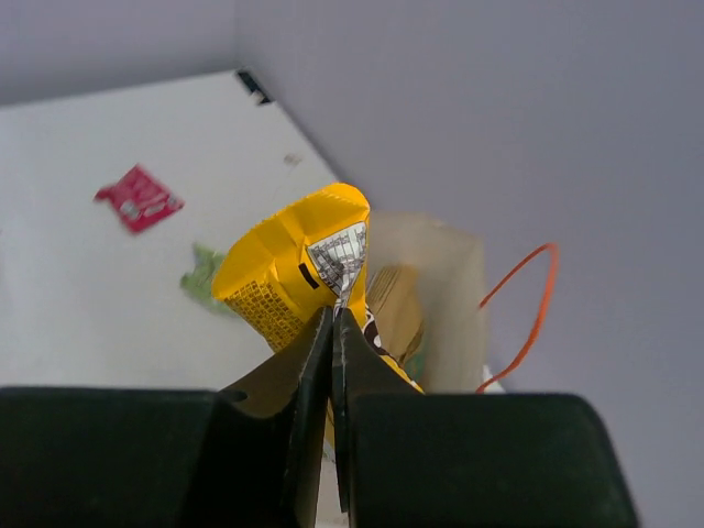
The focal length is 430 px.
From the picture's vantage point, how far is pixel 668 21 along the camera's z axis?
32.3 cm

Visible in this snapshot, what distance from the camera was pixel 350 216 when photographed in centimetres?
13.8

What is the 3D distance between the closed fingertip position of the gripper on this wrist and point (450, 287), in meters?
0.272

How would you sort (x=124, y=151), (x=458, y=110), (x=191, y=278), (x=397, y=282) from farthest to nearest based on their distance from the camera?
(x=124, y=151) > (x=191, y=278) > (x=458, y=110) > (x=397, y=282)

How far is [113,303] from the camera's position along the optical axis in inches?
21.54

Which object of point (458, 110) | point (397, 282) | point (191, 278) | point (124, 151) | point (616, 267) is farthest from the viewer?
point (124, 151)

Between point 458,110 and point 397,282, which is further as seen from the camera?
point 458,110

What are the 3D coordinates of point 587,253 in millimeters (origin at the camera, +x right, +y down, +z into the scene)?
(243, -18, 441)

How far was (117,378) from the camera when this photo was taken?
1.634ft

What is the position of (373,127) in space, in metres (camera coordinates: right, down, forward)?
(0.032, -0.215, 0.645)

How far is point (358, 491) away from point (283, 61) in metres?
0.852

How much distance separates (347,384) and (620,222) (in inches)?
16.28

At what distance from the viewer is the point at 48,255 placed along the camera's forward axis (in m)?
0.561

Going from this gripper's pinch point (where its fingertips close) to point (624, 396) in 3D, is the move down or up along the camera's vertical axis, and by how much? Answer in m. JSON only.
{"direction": "down", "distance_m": 0.121}

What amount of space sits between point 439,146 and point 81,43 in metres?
0.627

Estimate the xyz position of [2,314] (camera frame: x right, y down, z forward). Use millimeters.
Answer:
(-417, 52, 508)

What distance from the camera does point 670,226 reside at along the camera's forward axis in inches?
14.55

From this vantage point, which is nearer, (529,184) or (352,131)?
(529,184)

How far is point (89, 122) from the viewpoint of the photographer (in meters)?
0.705

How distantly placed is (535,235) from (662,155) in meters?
0.151

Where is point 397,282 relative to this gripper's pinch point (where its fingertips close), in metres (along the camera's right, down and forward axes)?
(0.048, -0.006, 0.246)

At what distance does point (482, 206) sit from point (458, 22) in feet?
0.680

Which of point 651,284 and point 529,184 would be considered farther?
point 529,184

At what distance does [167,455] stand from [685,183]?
43.8 cm

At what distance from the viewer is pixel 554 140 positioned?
1.398 feet

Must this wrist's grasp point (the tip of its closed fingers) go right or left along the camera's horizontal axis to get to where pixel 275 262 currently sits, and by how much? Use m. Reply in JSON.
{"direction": "left", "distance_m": 0.019}

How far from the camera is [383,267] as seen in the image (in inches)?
16.02
